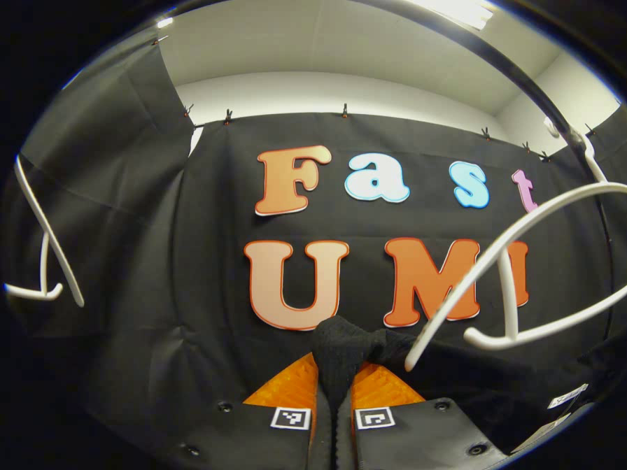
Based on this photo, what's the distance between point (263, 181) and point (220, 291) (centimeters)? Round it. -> 46 cm or so.
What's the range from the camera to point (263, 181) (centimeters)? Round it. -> It's roughly 77 cm from the lens.
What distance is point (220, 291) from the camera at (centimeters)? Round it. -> Roughly 70 cm.
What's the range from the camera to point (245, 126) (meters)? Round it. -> That's 0.88 m.
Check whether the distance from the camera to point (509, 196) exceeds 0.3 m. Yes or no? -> yes
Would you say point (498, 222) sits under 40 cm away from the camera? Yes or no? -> no
